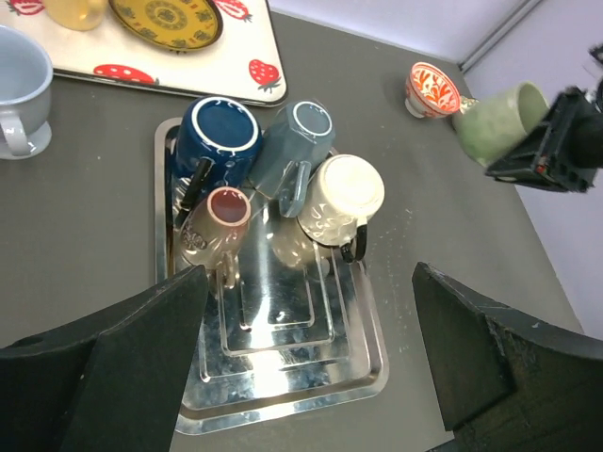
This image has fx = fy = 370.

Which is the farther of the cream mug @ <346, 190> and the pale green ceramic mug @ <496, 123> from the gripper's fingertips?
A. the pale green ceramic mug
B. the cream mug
A. the pale green ceramic mug
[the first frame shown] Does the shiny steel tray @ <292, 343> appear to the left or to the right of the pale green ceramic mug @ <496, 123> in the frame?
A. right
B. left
B. left
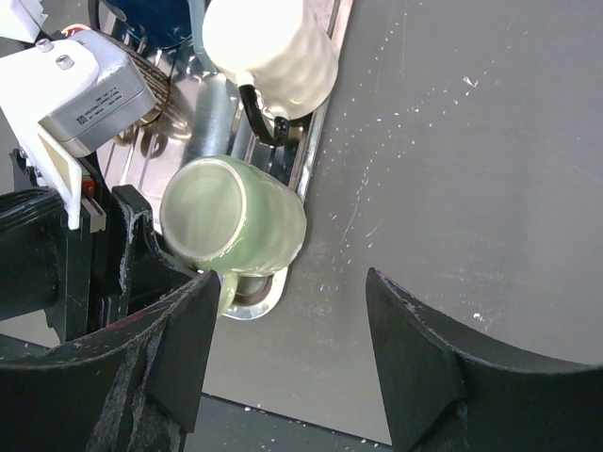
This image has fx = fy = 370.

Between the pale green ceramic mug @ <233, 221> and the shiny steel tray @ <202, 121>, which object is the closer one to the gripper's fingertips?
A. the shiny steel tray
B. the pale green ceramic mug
B. the pale green ceramic mug
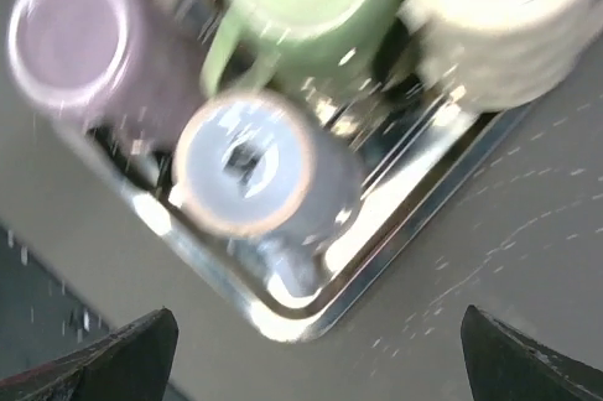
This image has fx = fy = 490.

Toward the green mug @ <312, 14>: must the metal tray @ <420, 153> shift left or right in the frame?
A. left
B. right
A. left
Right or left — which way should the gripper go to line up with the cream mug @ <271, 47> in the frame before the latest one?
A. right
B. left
B. left
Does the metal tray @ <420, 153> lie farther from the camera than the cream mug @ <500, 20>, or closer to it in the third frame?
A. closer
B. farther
B. farther
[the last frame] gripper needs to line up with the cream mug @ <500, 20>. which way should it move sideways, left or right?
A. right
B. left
A. right
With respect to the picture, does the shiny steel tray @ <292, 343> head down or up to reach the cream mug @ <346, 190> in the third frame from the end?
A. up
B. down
A. up
